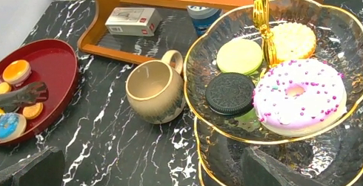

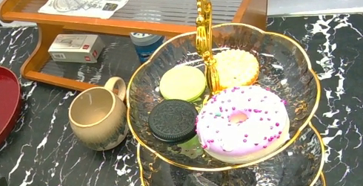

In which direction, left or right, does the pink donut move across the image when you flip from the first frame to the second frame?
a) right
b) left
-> b) left
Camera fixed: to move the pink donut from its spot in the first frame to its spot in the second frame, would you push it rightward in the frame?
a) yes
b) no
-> b) no
